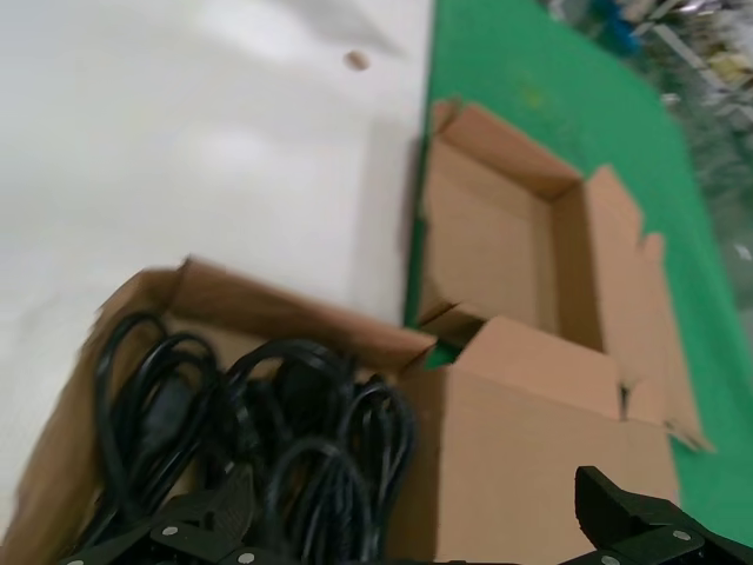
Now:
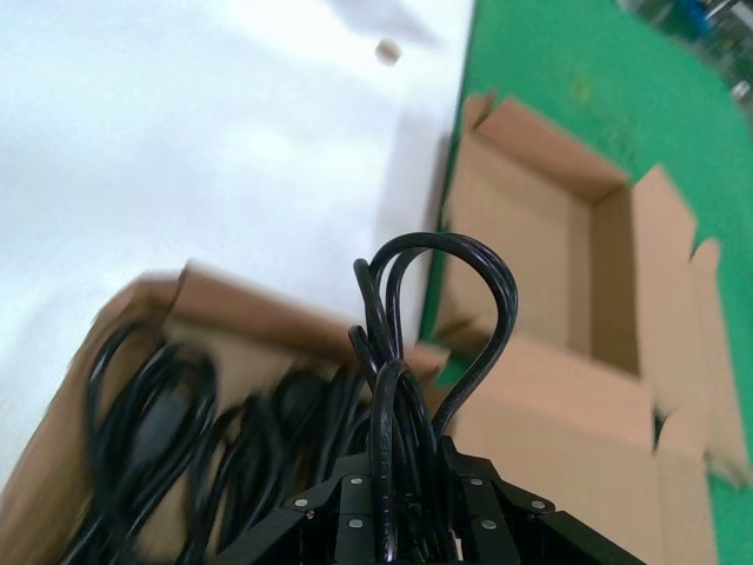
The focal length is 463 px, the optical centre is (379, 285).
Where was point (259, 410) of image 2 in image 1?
[261, 395]
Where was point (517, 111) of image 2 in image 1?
[480, 114]
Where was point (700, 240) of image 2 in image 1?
[648, 232]
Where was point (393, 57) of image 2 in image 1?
[361, 65]
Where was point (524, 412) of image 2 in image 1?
[507, 387]
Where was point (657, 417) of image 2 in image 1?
[623, 387]
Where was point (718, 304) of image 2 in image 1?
[666, 289]
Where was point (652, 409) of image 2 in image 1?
[618, 380]
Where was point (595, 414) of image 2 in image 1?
[570, 387]
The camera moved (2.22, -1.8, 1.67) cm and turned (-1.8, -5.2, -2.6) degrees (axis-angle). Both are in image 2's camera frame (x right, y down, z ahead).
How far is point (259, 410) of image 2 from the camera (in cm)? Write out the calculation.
Match in image 1: (261, 395)
Lens distortion: small
Without the rotation = (261, 395) rotated by (1.8, 5.2, 2.6) degrees = (301, 373)
Disparity in x = 301 - 259 = 42 px
Pixels from centre = 301 - 379 = -78 px
Depth = (focal length * move right - pixels from centre * move ahead) / disparity = (463 * 2.22 - (-78) * 1.67) / 42 = (1027.86 - (-130.26)) / 42 = 1158.12 / 42 = 27.6 cm
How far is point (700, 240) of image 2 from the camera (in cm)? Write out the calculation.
Match in image 1: (648, 232)
Lens distortion: small
Without the rotation = (648, 232) rotated by (1.8, 5.2, 2.6) degrees = (711, 228)
Disparity in y = 228 - 240 = -12 px
Pixels from centre = 228 - 285 = -57 px
Depth = (focal length * move down - pixels from centre * move ahead) / disparity = (463 * (-1.8) - (-57) * 1.67) / (-12) = (-833.4 - (-95.19)) / (-12) = -738.21 / (-12) = 61.5 cm
